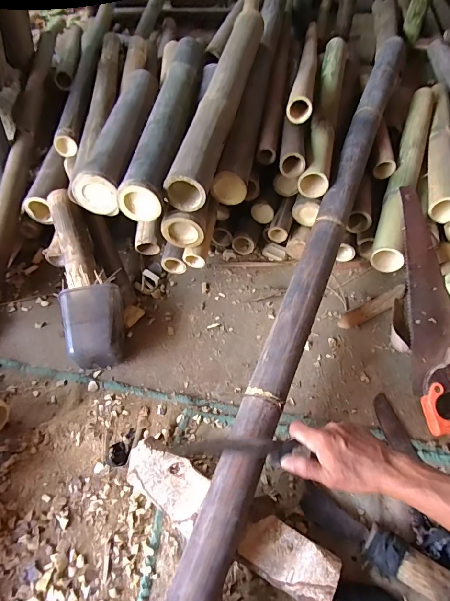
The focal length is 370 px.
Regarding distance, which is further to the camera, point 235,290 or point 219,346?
point 235,290

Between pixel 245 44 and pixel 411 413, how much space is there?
0.860m

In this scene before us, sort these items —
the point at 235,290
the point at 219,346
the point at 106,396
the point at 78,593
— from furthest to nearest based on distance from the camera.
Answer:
the point at 235,290, the point at 219,346, the point at 106,396, the point at 78,593

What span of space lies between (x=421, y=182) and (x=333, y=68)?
39.5 cm

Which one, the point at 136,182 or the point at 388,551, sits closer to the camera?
the point at 388,551

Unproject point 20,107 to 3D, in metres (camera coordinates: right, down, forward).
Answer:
(-0.565, -0.530, 1.043)

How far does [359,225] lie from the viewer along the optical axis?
2.756ft

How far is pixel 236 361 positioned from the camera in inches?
28.38

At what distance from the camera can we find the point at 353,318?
77.6 centimetres

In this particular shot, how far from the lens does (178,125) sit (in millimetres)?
747

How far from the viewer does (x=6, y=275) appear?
81.2 centimetres

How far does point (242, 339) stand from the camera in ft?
2.472

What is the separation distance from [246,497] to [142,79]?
0.940 metres

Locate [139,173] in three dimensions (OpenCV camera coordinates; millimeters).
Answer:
(-143, -210, 621)

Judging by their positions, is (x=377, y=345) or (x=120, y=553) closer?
(x=120, y=553)

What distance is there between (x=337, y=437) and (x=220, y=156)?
51.5cm

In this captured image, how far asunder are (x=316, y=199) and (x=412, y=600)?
0.702 meters

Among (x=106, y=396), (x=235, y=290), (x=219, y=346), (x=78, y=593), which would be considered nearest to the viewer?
(x=78, y=593)

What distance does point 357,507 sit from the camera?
561 mm

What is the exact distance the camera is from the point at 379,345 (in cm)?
74.4

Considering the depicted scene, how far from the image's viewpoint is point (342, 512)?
1.797ft

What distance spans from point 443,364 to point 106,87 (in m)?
0.993

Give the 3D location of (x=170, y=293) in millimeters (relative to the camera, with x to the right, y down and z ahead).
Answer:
(-120, -15, 813)
